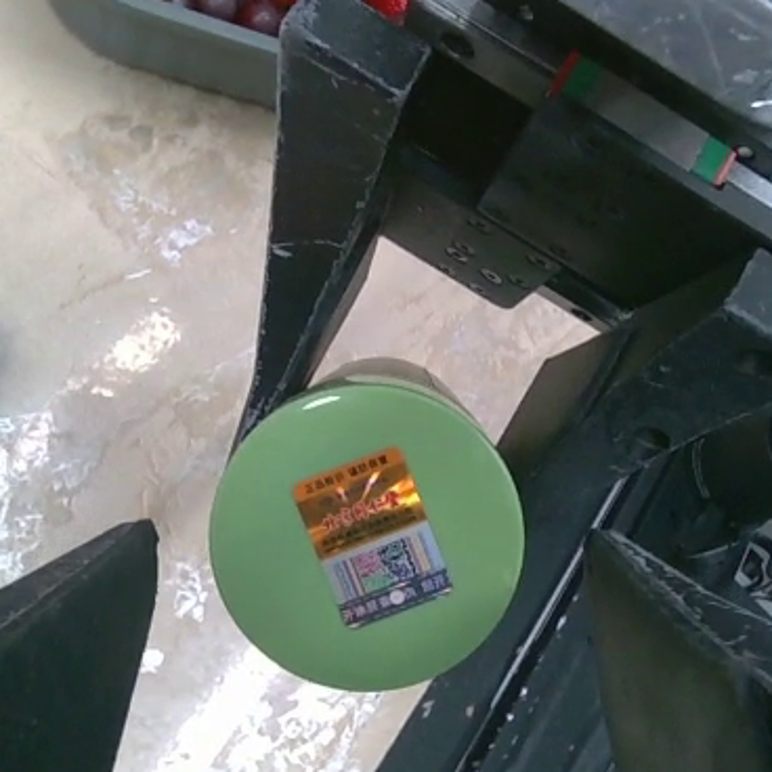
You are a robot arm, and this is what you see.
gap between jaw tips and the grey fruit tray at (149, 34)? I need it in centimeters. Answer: 30.5
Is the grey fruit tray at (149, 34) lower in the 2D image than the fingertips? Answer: no
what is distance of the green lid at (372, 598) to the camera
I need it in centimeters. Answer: 12.8
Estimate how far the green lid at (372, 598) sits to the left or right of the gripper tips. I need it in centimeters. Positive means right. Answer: 0.2
